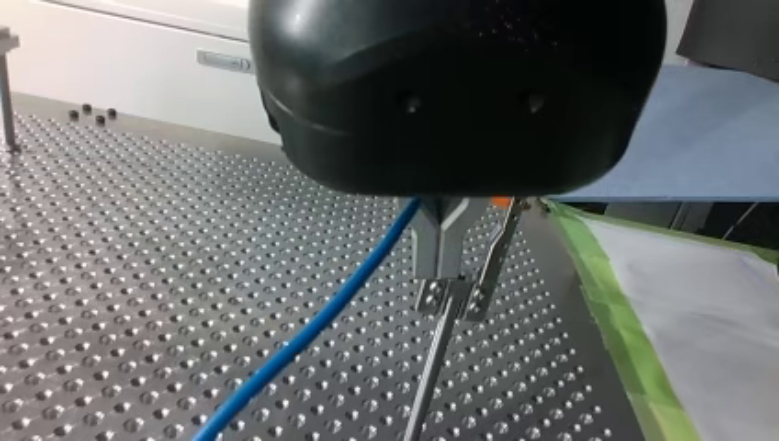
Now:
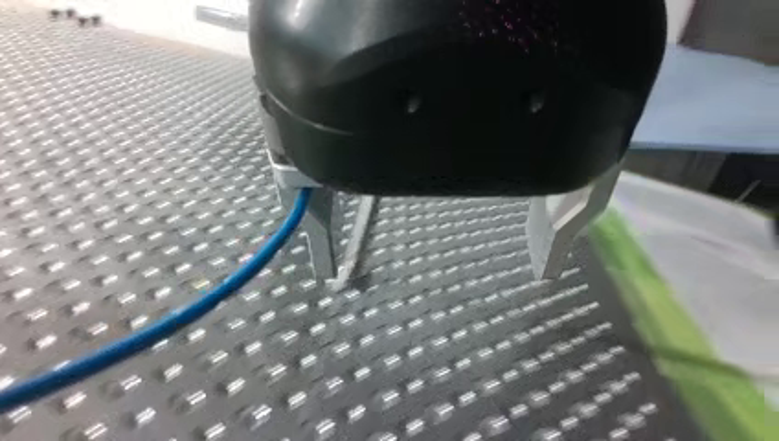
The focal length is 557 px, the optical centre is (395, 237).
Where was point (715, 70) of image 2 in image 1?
[723, 94]
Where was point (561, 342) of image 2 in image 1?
out of view
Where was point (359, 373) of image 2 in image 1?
out of view
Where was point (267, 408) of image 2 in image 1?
out of view
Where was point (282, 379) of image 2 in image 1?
out of view
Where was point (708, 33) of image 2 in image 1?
[715, 42]
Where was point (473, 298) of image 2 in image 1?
out of view
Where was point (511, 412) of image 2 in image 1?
out of view
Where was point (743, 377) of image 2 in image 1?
out of view
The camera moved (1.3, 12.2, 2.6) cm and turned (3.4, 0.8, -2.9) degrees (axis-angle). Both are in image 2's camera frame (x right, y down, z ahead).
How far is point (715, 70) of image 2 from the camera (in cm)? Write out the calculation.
Same point in image 1: (723, 94)
Lens distortion: small
Corrected for the turn = (723, 94) rotated by (-3.4, -0.8, 2.9) degrees = (714, 146)
Shift in y = 146 − 70 = 76 px
Pixels from centre = 146 − 237 = -91 px
Depth = (focal length × move down − pixels from centre × move ahead) ÷ shift = (557 × 12.2 − (-91) × 2.6) ÷ 76 = (6795.4 − (-236.6)) ÷ 76 = 7032 ÷ 76 = 92.5 cm
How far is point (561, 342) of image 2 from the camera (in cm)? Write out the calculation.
Same point in image 1: out of view, so can't triangulate
Depth ≈ 25.7 cm
